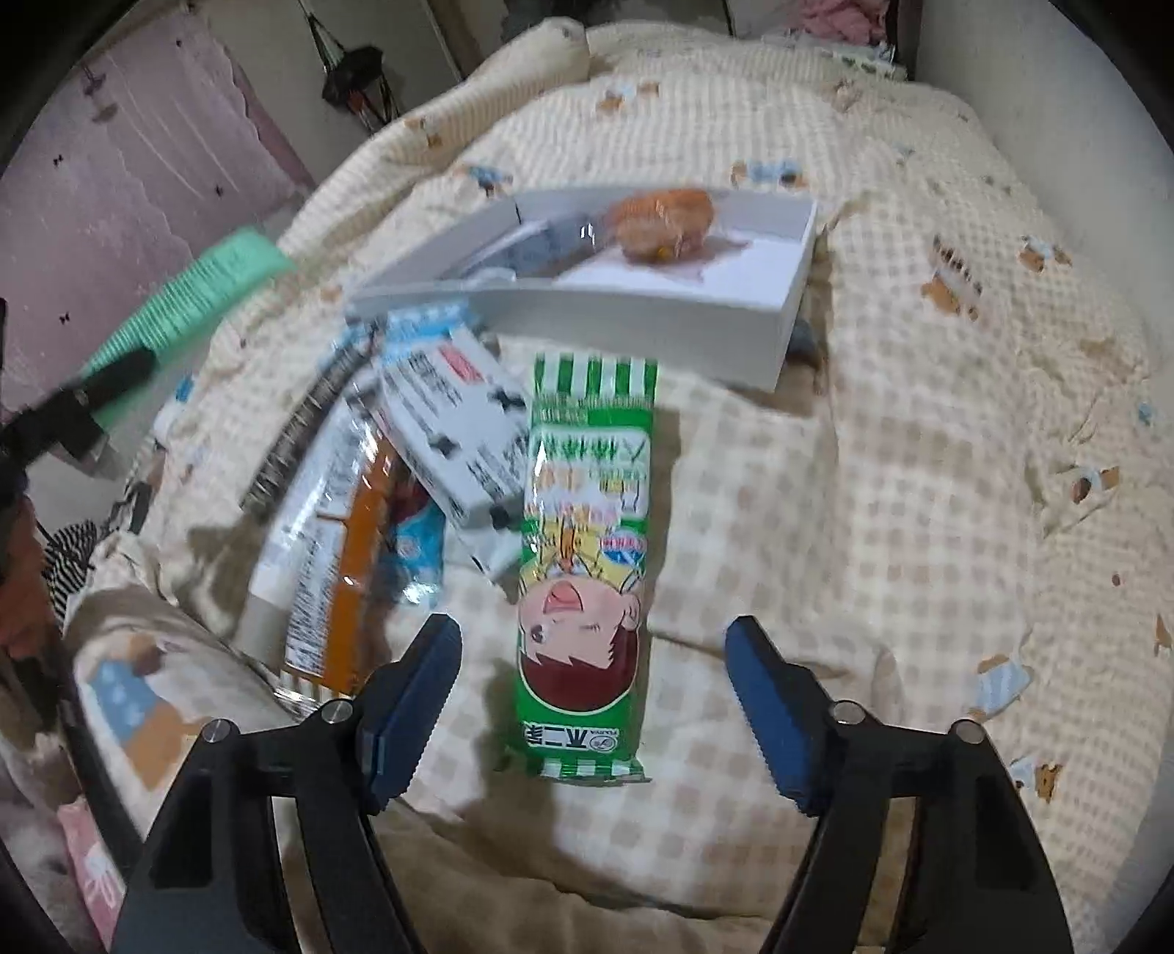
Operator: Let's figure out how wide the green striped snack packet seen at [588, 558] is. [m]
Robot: 0.039 meters.
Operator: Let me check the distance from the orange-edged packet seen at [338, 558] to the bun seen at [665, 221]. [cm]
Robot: 24.7 centimeters.
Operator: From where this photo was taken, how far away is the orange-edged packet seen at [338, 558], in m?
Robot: 0.146 meters.
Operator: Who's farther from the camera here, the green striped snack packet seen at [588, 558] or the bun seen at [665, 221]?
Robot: The bun.
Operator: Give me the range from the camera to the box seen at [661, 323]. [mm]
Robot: 169 millimeters.
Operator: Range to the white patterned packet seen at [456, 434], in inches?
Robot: 5.8 inches.
